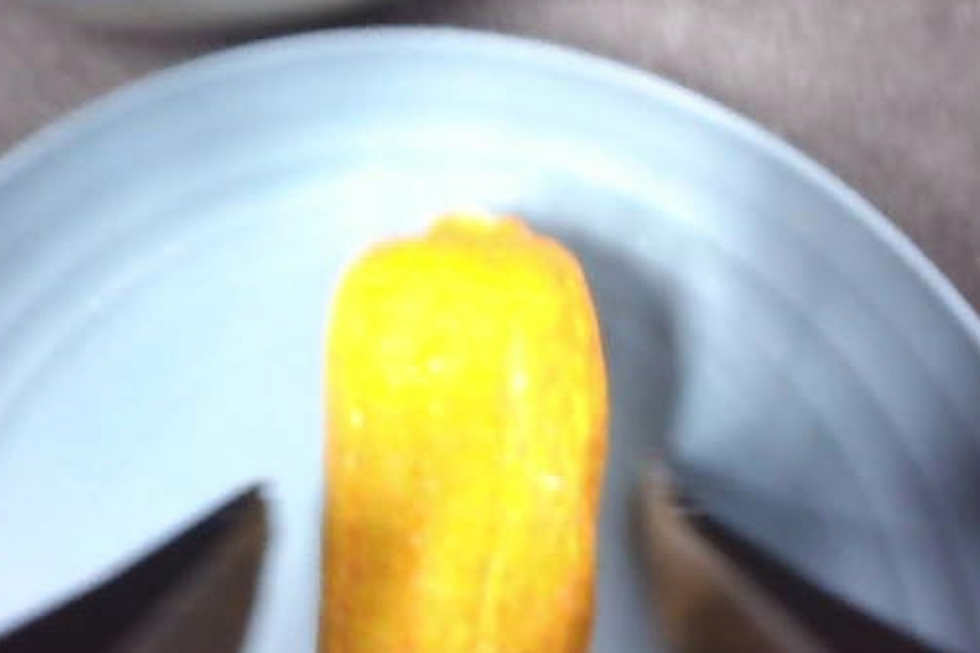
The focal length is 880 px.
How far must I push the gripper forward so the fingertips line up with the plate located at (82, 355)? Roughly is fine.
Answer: 0.03 m
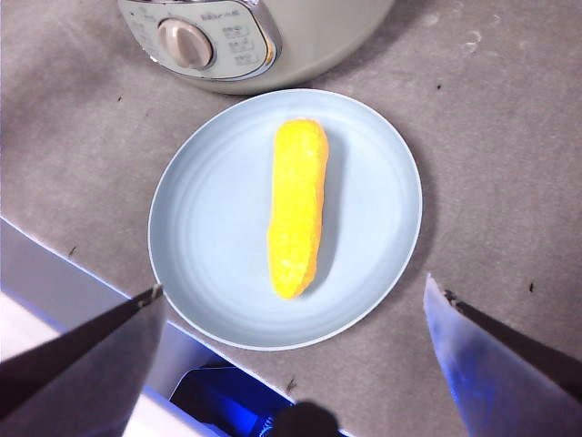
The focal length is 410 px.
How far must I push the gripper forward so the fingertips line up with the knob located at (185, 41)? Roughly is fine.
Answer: 0.19 m
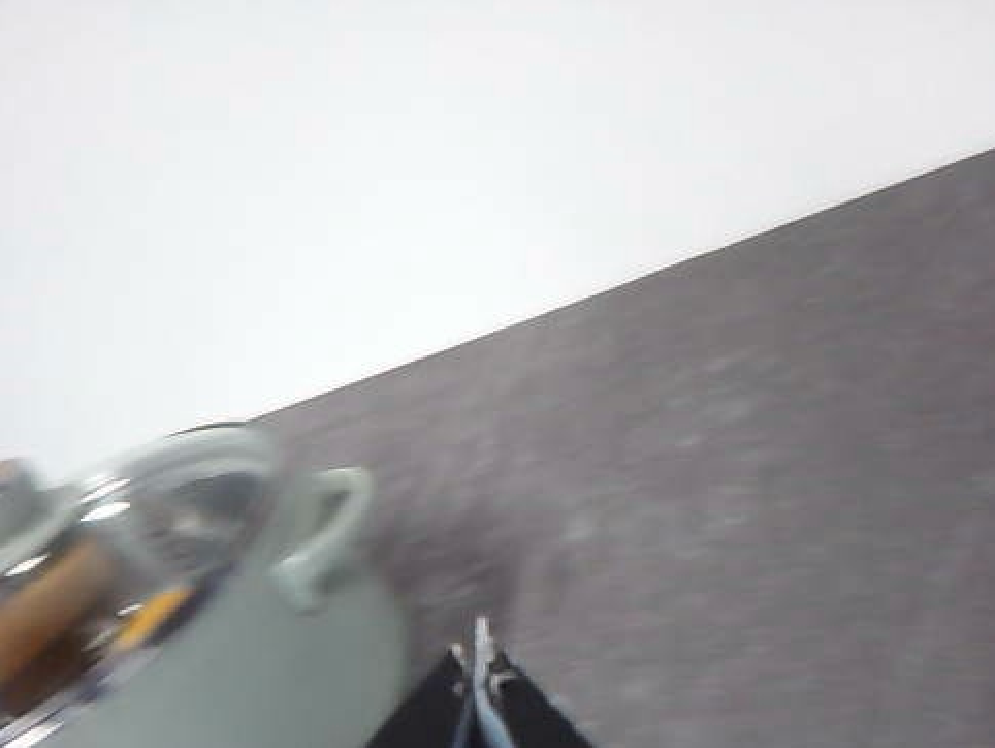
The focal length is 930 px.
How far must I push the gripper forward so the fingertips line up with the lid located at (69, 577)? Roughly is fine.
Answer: 0.35 m
